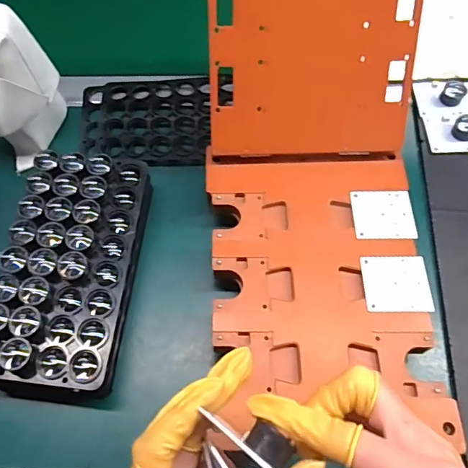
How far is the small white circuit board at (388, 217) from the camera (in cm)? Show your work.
Endpoints: (352, 215), (414, 216)
Physical size ≈ 5.1 cm
Size in the image = √((414 − 352)² + (216 − 215)²) = 62 px
Focal length ≈ 460 px
Distance = focal length × physical size / size in the image = 460 × 5.1 / 62 = 37.8 cm
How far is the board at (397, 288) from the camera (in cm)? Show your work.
Endpoints: (362, 283), (429, 283)
Physical size ≈ 5.0 cm
Size in the image = 429 − 362 = 67 px
Distance = focal length × physical size / size in the image = 460 × 5.0 / 67 = 34.3 cm
